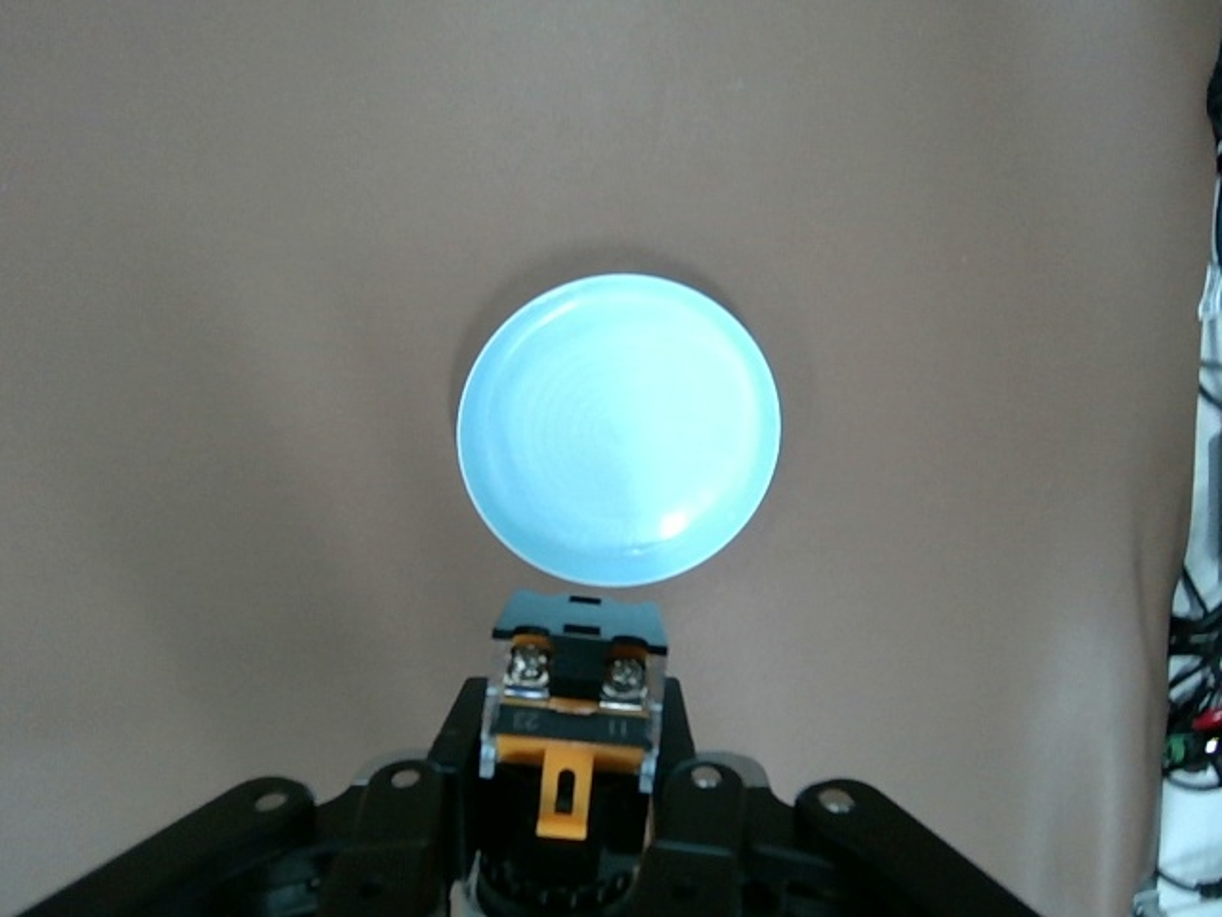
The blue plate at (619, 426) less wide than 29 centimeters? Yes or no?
yes
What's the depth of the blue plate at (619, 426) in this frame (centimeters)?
43.4 centimeters
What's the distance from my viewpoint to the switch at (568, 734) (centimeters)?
11.3 centimeters
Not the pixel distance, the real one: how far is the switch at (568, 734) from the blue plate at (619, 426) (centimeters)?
32.8 centimeters
